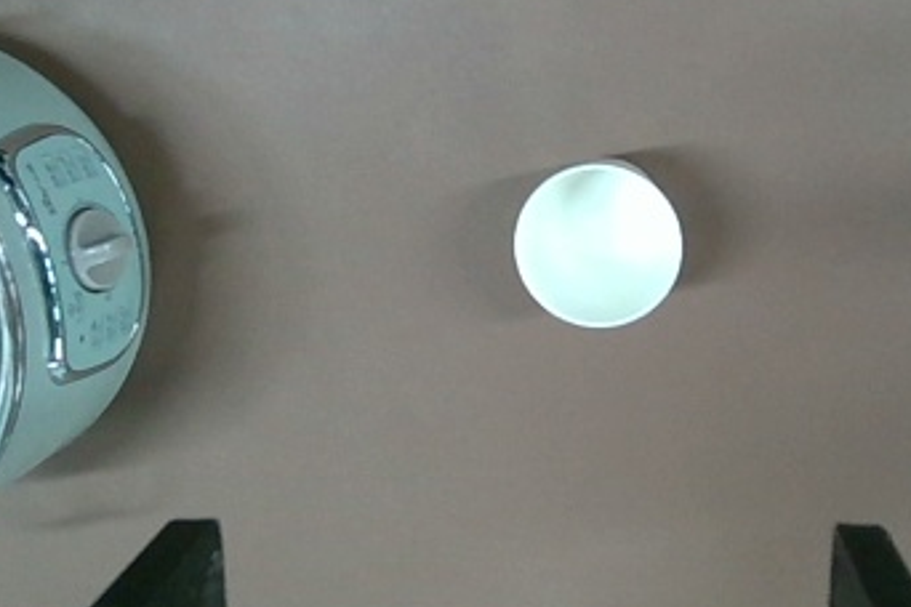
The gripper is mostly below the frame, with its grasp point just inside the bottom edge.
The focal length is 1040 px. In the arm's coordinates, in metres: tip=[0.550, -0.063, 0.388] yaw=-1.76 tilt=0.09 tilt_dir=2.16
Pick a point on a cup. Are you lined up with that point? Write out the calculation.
Cup: at (598, 238)
Going straight down, the gripper lands at: (619, 200)
Offset right in the picture ≈ -0.011 m
Offset up in the picture ≈ -0.021 m
Picture right, in the arm's axes = (cos(yaw), sin(yaw)) = (cos(-1.76), sin(-1.76)) = (-0.188, -0.982)
Picture up, in the arm's axes = (-sin(yaw), cos(yaw)) = (0.982, -0.188)
Move = offset right · picture right + offset up · picture up = -0.011 · (-0.188, -0.982) + (-0.021) · (0.982, -0.188) = (-0.019, 0.015) m
New position = tip + move = (0.550, -0.063) + (-0.019, 0.015) = (0.531, -0.048) m
Distance to move = √((-0.019)² + 0.015²) = 0.024 m
Lined up (within 0.02 m)? 0.024 ≥ 0.02, so no
